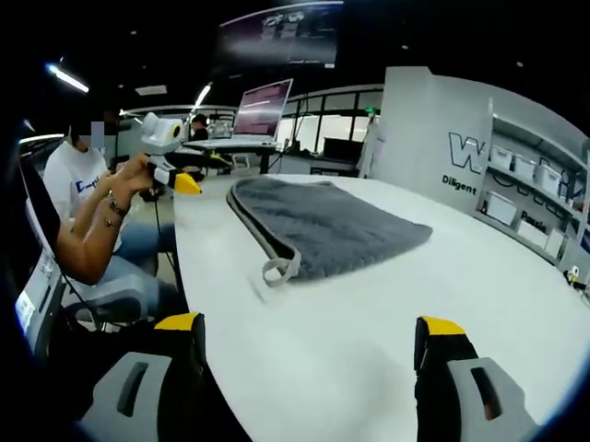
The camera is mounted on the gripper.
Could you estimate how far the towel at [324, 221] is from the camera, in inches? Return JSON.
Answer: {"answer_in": 13.3}
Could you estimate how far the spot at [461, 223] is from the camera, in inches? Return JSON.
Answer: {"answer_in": 22.9}
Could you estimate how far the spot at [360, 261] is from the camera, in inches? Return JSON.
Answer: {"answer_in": 9.3}
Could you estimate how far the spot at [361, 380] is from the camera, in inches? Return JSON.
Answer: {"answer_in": 3.9}
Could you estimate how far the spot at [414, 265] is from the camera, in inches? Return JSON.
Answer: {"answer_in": 9.8}
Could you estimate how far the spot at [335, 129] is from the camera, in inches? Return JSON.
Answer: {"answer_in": 162.3}
